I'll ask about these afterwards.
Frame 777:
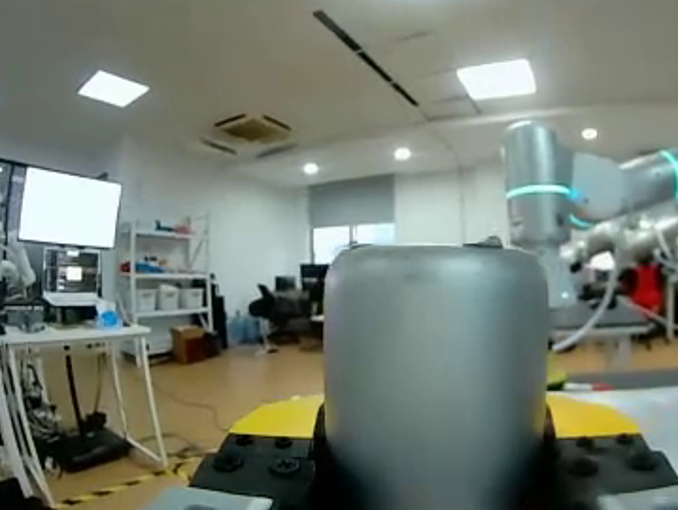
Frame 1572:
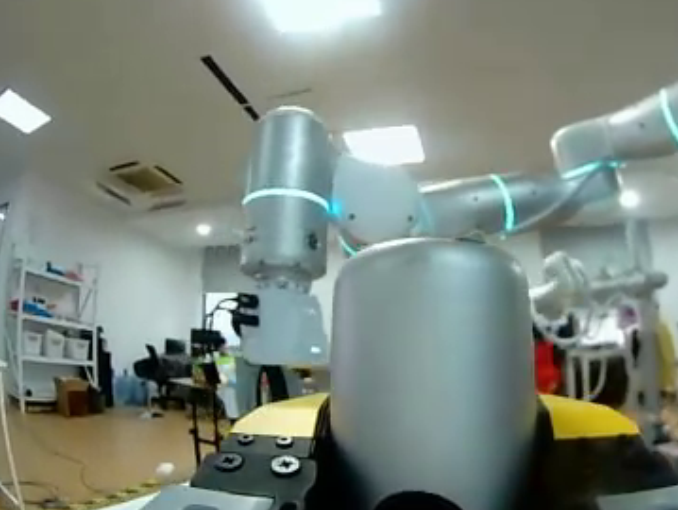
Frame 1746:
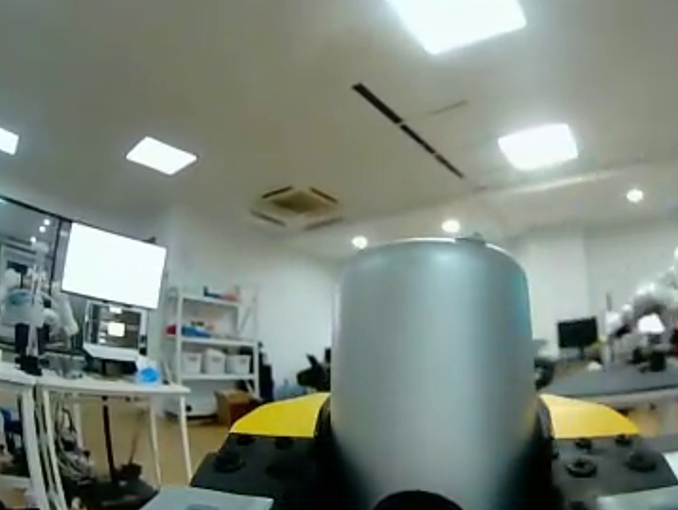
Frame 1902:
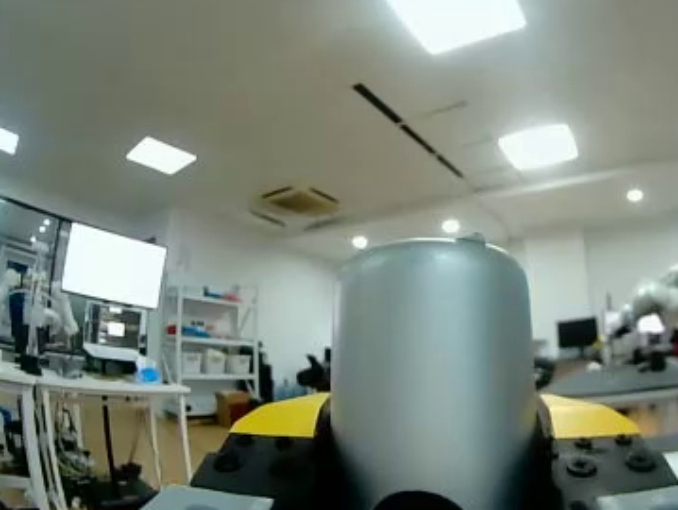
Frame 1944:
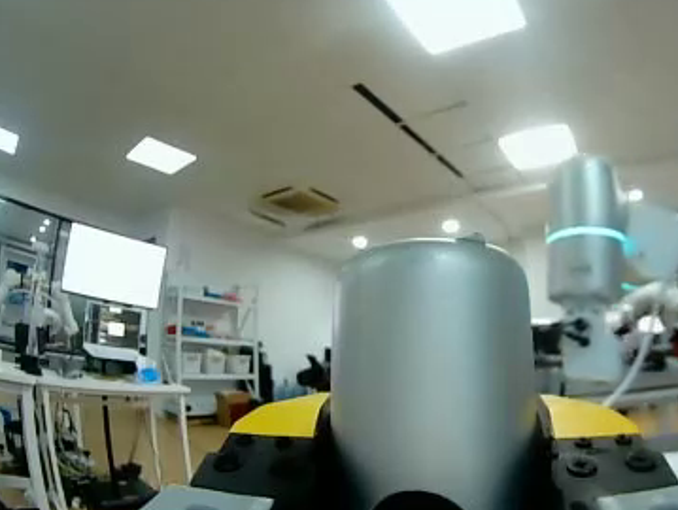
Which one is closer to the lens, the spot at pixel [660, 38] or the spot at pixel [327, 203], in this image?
spot at pixel [660, 38]

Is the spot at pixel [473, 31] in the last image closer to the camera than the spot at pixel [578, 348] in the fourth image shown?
yes

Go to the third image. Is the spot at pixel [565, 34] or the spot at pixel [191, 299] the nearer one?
spot at pixel [565, 34]

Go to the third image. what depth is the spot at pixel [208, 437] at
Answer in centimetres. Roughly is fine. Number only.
351

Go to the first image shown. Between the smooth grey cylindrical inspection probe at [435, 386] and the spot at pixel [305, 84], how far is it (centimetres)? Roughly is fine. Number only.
357

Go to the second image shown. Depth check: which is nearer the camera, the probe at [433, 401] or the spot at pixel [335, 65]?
probe at [433, 401]

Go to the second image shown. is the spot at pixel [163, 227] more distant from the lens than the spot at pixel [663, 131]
yes

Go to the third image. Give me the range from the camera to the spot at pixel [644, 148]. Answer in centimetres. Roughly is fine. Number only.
274

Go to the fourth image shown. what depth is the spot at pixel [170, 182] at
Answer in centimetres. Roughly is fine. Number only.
413

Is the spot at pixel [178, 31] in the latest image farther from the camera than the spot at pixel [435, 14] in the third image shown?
yes

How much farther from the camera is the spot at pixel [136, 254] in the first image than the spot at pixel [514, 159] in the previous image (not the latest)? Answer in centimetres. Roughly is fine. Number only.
120

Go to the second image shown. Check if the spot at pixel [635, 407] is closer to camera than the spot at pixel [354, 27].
yes

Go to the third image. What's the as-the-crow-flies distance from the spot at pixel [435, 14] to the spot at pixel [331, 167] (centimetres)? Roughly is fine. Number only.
212

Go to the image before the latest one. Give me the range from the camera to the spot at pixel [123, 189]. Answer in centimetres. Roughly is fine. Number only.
434

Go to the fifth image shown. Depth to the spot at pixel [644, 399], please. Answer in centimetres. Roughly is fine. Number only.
109

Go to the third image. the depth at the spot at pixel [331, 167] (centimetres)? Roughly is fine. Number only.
375

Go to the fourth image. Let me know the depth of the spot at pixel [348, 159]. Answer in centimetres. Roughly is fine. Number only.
357

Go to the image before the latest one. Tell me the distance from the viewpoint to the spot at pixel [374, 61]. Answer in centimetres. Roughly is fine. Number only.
228

